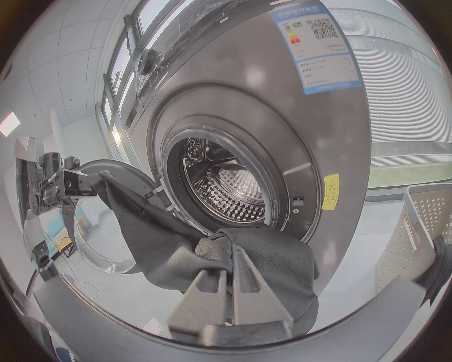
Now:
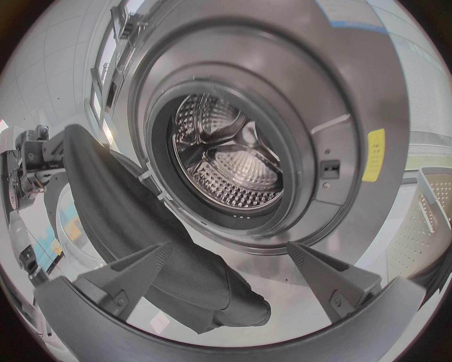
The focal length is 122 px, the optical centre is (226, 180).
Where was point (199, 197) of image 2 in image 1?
[203, 209]
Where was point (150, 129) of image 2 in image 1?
[165, 155]
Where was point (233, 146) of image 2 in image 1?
[235, 165]
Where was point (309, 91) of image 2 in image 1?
[281, 146]
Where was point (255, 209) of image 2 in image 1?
[250, 222]
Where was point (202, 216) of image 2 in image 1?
[204, 227]
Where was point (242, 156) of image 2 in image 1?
[243, 174]
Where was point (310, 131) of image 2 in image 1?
[282, 173]
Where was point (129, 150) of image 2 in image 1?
[145, 167]
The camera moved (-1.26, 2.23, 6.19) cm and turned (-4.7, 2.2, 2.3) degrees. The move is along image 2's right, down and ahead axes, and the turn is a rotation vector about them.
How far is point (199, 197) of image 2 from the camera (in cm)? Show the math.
Same point in image 1: (203, 209)
Lens distortion: small
Corrected for the turn = (203, 209) rotated by (4.7, -2.2, -2.3) degrees = (200, 200)
Disparity in y = 200 - 197 = 3 px, too small to triangulate
Estimated depth ≈ 36.9 cm
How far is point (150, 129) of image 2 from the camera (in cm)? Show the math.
Same point in image 1: (165, 155)
Lens distortion: too large to triangulate
Estimated depth ≈ 21.0 cm
